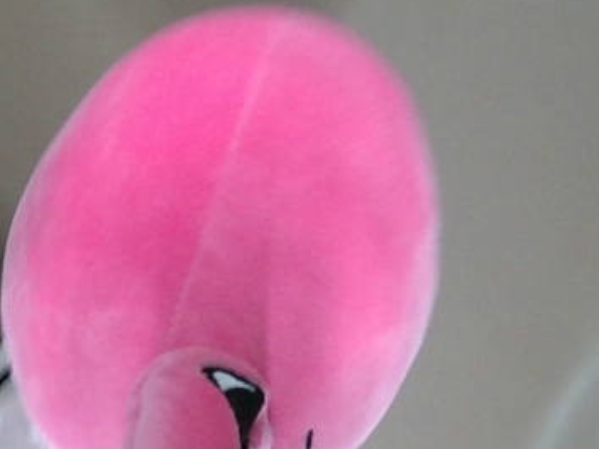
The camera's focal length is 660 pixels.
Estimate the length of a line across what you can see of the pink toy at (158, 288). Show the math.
Physical span ≈ 15.6 cm
Edge pixels: (25, 193), (365, 436)
Span in pixels = √((365 - 25)² + (436 - 193)²) = 418 px
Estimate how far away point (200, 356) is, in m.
0.211
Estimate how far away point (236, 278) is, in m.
0.222
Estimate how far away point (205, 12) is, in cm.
41.0
